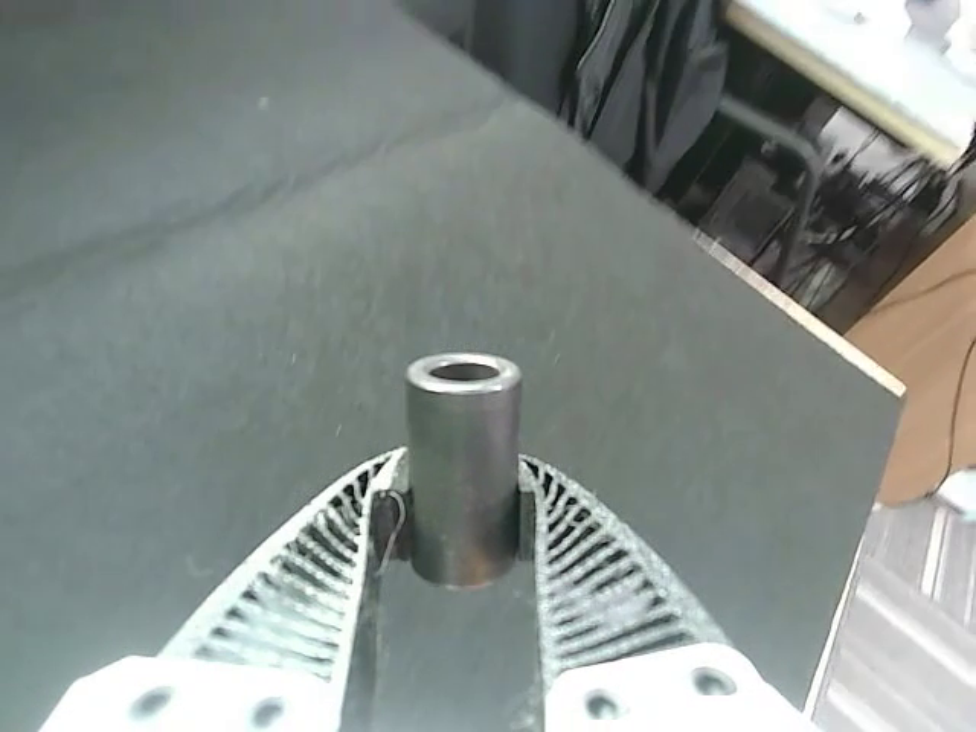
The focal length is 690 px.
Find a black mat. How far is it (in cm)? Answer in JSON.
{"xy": [185, 305], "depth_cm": 27.1}
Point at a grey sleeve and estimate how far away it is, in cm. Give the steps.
Pixel: (461, 443)
Endpoints: (461, 585), (477, 353)
Size in the image = √((477 − 461)² + (585 − 353)²) = 233 px
Real size ≈ 4.2 cm
Distance from the camera = focal length × real size / size in the image = 690 × 4.2 / 233 = 12.4 cm
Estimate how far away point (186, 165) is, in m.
0.321
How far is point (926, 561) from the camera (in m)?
1.204
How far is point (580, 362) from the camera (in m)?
0.334
